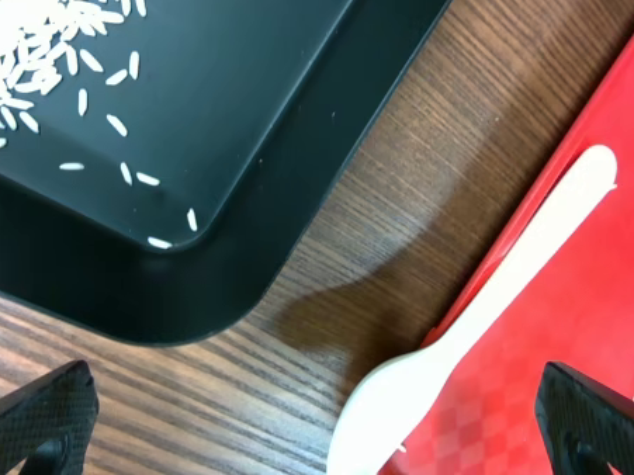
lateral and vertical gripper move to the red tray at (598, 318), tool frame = Right: 12.8 cm, down: 5.8 cm.
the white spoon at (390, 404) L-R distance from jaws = Right: 2.6 cm.
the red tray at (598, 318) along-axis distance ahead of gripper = 9.7 cm.
